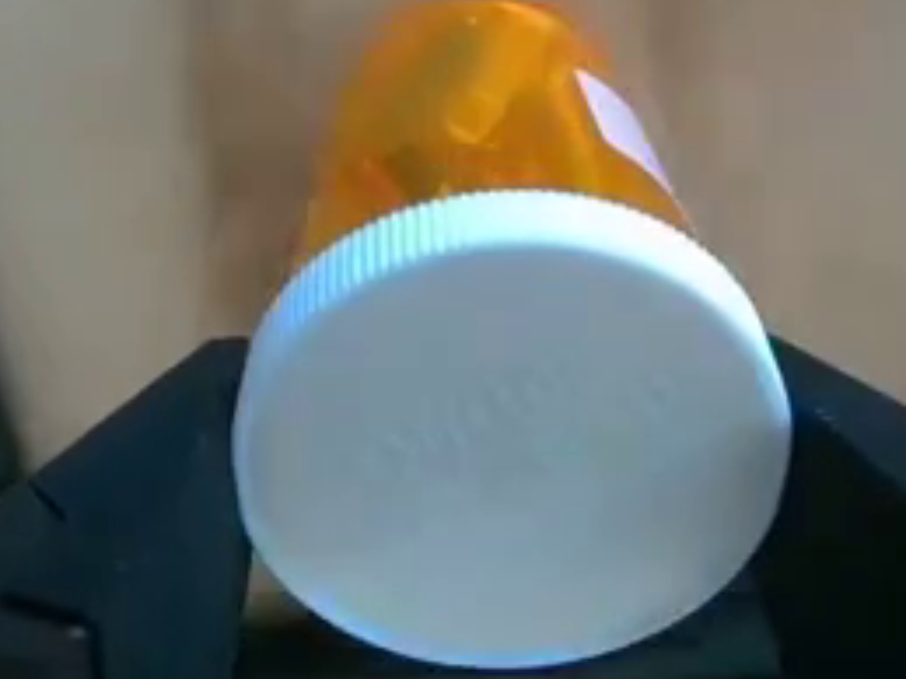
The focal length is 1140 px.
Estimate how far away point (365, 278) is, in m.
0.08
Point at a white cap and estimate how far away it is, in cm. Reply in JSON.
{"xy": [515, 411], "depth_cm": 8.7}
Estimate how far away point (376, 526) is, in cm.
9.1
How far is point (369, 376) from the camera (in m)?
0.09
